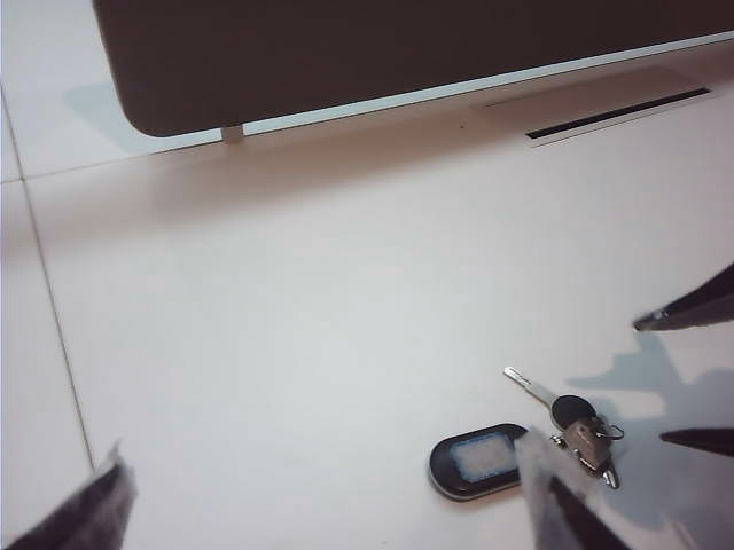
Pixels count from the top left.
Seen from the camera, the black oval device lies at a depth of 11.9 in.
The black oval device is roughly 1.4 in across.
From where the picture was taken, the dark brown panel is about 18.8 in away.
